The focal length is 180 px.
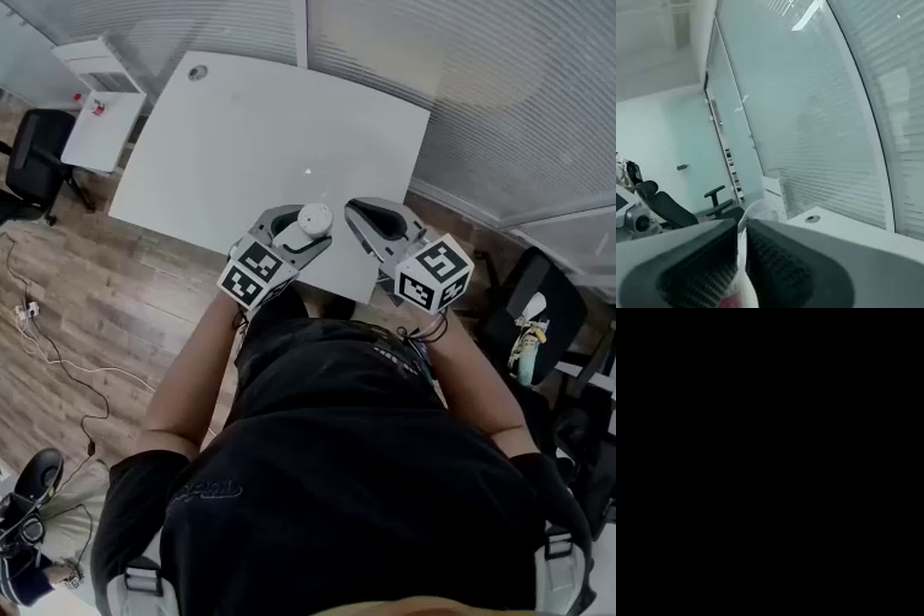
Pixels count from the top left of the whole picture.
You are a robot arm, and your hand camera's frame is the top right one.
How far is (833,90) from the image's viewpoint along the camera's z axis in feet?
1.949

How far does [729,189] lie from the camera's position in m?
3.195

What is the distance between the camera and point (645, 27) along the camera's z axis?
2113 millimetres

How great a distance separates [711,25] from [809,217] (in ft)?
5.959

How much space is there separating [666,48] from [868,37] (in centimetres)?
369.3

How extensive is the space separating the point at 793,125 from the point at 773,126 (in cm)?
20.5

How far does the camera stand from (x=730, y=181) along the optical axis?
3197 mm

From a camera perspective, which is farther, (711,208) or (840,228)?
(711,208)

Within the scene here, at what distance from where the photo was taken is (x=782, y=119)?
964mm

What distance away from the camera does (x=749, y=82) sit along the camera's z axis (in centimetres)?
119.6

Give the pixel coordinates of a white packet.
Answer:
[734,305]

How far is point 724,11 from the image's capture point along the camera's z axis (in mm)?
1152

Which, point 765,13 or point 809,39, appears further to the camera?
point 765,13

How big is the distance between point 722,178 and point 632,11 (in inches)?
113.01

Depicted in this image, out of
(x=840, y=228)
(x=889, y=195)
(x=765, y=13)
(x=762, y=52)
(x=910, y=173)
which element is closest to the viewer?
(x=910, y=173)

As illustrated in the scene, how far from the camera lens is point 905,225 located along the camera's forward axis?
50.8 cm

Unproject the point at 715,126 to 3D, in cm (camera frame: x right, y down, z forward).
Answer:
(-93.8, -45.9, 311.1)

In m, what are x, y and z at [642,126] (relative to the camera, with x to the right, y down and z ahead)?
(-2.142, -0.402, 2.665)
